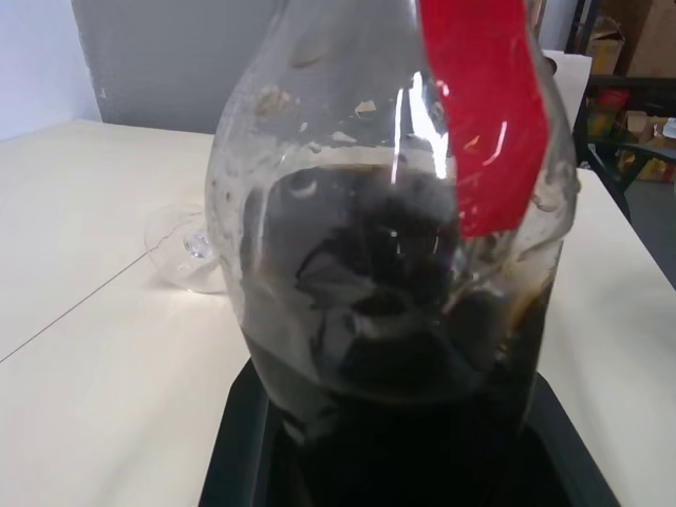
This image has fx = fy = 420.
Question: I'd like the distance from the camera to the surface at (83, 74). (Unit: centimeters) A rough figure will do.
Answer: That's 71 centimeters.

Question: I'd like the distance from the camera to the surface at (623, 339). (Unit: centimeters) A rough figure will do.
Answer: That's 26 centimeters.

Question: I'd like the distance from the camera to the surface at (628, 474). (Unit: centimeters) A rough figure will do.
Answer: That's 18 centimeters.

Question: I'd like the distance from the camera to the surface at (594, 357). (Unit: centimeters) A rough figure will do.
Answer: That's 25 centimeters.

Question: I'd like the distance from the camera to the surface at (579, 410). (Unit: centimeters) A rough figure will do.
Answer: That's 21 centimeters.

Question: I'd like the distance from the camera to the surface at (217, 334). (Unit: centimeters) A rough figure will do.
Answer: That's 26 centimeters.

